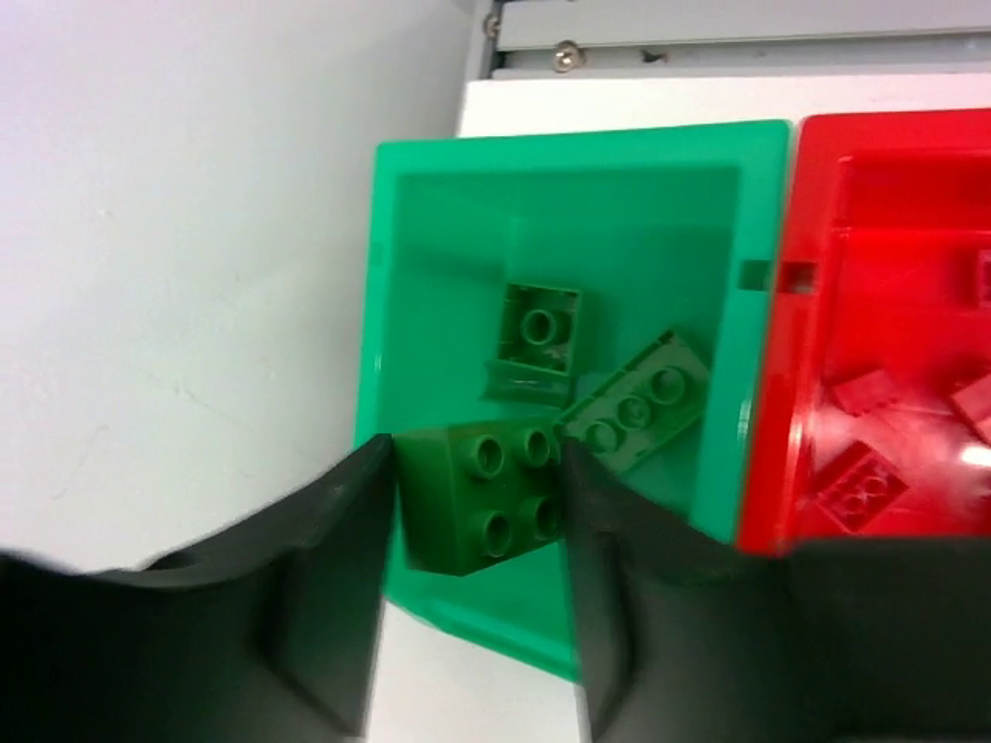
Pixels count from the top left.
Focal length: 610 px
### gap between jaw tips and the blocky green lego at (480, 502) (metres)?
0.023

